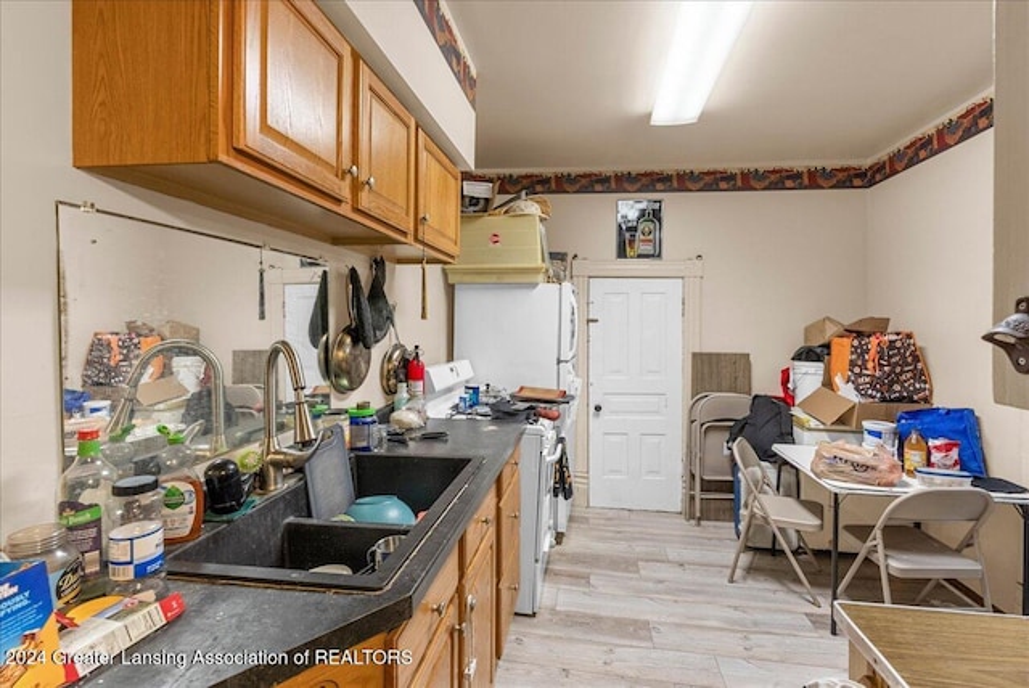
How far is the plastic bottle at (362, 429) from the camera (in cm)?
180.9
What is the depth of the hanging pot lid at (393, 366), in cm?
242.7
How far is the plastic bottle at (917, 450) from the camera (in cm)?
261.7
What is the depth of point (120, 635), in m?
0.695
